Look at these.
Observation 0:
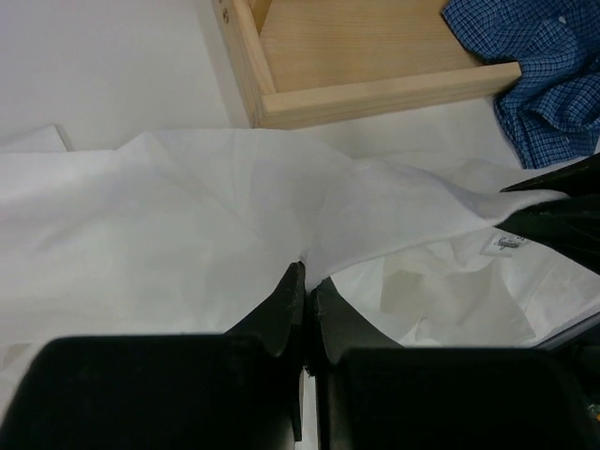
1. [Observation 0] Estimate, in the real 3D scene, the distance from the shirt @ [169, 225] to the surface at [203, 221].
about 2.9 cm
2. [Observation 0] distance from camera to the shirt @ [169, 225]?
about 31.0 cm
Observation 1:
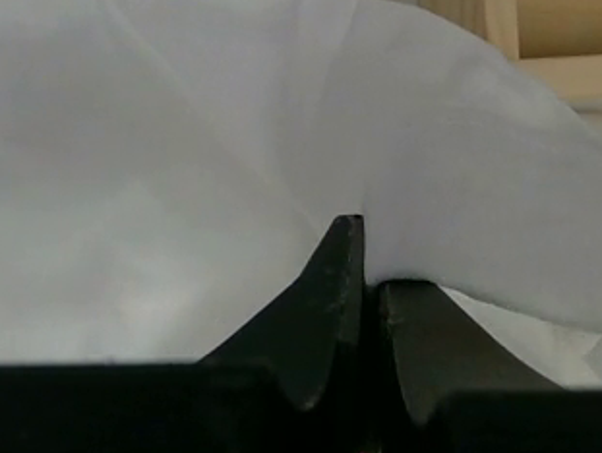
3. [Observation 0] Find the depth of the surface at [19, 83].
about 29.1 cm
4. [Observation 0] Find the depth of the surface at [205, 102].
about 34.1 cm
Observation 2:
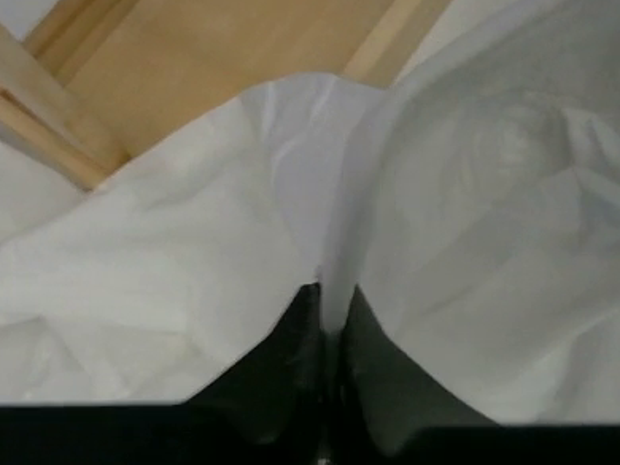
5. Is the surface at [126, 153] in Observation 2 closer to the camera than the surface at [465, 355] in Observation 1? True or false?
false
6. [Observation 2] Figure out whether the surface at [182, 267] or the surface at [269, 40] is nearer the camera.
the surface at [182, 267]
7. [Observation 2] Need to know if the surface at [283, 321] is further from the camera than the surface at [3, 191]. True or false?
false
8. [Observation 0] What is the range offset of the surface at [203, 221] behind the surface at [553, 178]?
about 14.4 cm
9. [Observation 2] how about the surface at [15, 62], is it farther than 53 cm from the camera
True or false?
false
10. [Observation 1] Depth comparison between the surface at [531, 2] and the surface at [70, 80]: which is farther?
the surface at [531, 2]
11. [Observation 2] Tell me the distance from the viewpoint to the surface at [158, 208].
about 38.6 cm
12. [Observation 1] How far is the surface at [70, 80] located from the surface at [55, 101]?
about 0.9 cm
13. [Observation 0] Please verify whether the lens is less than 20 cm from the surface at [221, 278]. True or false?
false
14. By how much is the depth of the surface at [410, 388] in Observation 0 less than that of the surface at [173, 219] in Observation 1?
25.6 cm
